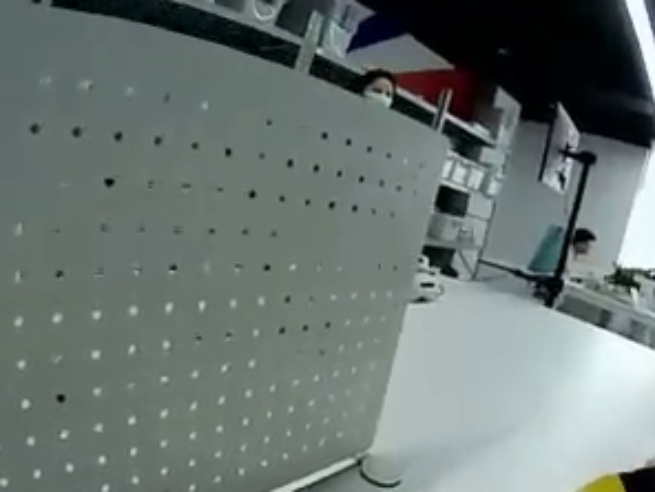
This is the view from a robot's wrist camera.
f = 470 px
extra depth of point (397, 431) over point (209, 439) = 0.247 m.
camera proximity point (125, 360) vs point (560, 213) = Point (125, 360).
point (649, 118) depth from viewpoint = 4.452 m.
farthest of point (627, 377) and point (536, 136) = Point (536, 136).
